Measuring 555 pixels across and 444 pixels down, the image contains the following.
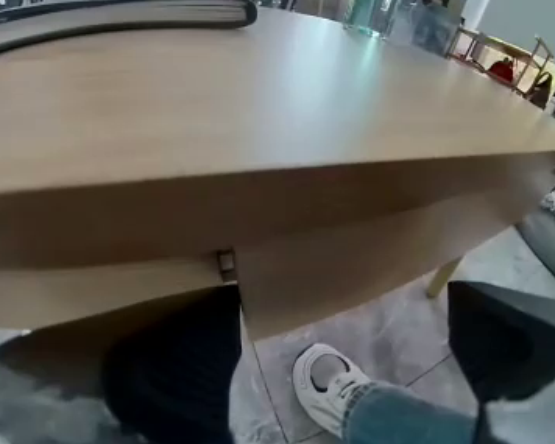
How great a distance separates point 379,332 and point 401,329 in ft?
0.160

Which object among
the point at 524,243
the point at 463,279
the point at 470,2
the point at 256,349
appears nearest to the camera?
the point at 256,349

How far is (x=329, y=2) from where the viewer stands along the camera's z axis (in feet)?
7.803

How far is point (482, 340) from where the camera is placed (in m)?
0.059

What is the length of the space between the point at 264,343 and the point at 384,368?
0.222 meters

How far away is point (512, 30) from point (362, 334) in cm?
224.1

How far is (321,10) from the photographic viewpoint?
2.349 meters

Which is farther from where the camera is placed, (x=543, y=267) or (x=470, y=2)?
(x=470, y=2)

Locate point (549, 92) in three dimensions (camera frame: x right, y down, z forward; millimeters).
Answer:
(1687, -739, 686)

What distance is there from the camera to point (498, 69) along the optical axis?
3.230 ft

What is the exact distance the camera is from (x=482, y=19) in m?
0.950

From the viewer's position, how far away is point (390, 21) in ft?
0.707

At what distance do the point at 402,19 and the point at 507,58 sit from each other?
35.60 inches

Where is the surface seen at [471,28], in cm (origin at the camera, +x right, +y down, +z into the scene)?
(150.6, -153.2, 103.8)

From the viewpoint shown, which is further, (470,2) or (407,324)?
(470,2)

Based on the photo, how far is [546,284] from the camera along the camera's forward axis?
46.4 cm

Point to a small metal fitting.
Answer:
[228, 264]

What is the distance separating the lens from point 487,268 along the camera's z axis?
516 millimetres

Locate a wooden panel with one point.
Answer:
(368, 246)
